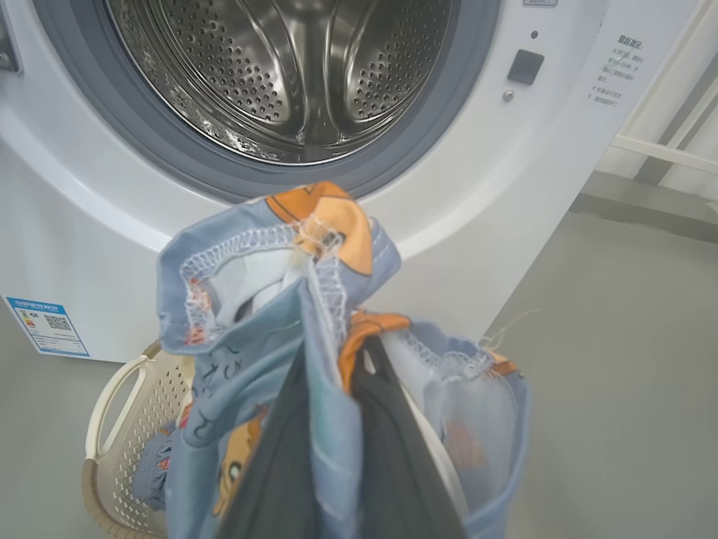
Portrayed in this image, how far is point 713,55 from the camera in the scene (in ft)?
3.30

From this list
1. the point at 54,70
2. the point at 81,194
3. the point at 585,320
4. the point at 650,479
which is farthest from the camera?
the point at 585,320

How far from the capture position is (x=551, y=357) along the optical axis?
664mm

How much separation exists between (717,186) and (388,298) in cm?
159.9

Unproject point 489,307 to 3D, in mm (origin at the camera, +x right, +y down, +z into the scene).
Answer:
(152, 44, 437)

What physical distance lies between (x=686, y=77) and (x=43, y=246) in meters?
1.55

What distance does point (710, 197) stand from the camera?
4.404ft

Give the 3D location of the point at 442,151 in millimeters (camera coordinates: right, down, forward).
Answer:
(73, -105, 326)

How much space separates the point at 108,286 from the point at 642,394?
2.709ft

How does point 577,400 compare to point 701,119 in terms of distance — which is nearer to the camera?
point 577,400

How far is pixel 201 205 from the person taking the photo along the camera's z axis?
1.157ft

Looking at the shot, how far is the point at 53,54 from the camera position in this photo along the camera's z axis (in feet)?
0.83

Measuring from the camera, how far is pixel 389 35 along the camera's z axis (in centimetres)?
57.2

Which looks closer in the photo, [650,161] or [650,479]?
[650,479]

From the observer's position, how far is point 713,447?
1.901 feet

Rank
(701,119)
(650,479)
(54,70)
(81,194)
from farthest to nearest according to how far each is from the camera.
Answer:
(701,119) > (650,479) > (81,194) > (54,70)

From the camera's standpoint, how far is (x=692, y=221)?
116.8 centimetres

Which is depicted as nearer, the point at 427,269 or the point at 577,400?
the point at 427,269

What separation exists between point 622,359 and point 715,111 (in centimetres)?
107.6

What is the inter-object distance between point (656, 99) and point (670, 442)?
1011mm

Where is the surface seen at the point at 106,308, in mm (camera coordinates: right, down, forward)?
(-293, 46, 416)

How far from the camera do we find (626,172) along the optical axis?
134.1cm

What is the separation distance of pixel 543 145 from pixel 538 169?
0.87 inches
